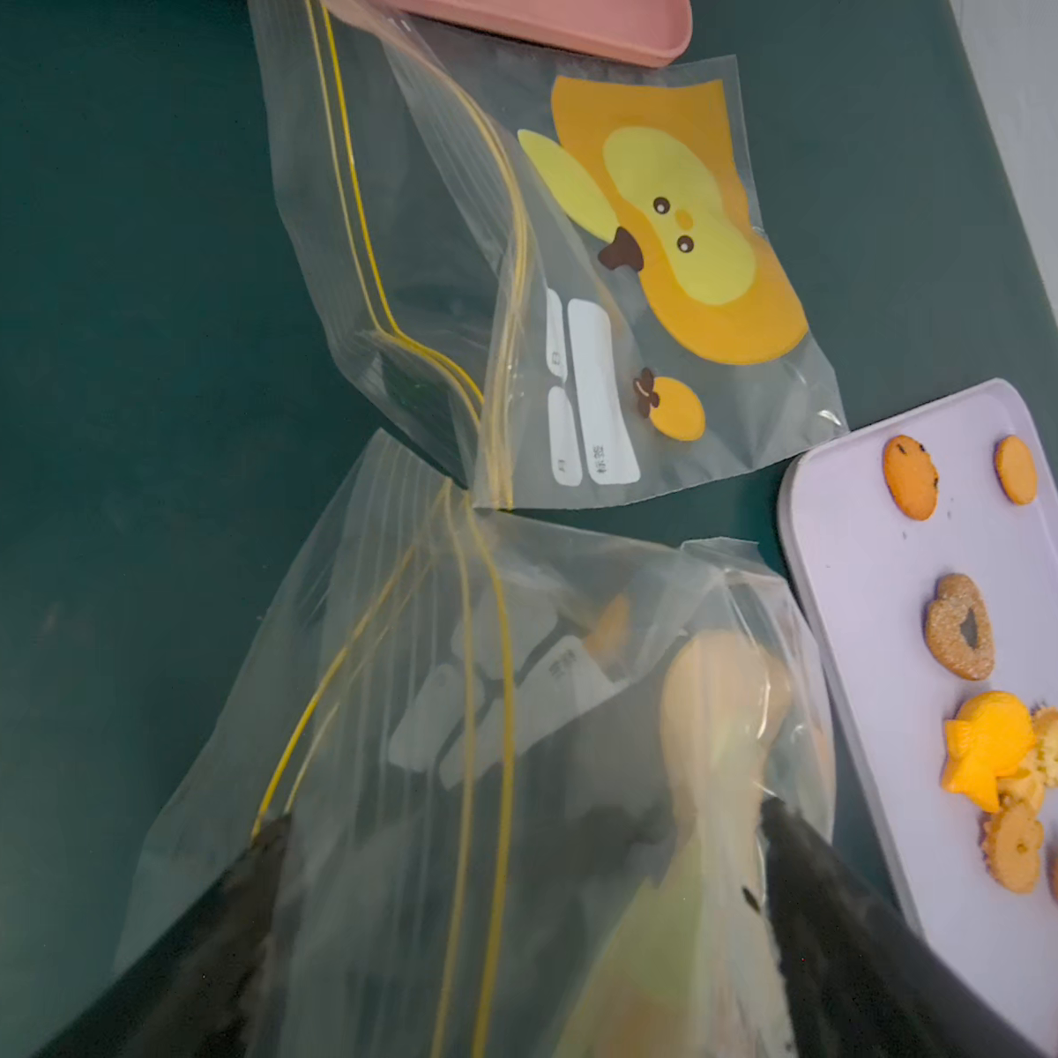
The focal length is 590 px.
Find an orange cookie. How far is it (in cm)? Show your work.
Location: (912, 475)
Edges: (895, 437), (929, 518)
Apparent span = √((929 − 895)² + (518 − 437)²) = 88 px
True span ≈ 4.6 cm
Distance from the camera = focal length × true span ÷ apparent span = 590 × 4.6 ÷ 88 = 30.8 cm
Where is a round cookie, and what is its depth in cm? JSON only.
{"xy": [959, 626], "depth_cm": 31.5}
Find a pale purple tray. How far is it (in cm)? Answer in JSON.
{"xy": [871, 560], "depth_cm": 29.5}
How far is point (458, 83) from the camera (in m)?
0.210
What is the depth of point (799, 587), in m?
0.262
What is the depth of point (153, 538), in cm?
14.5
